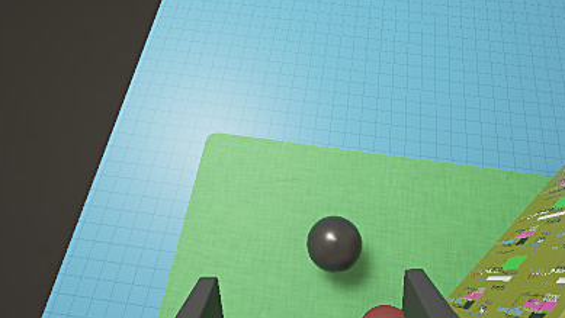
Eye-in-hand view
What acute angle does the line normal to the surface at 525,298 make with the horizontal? 0°
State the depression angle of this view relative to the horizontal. 69°
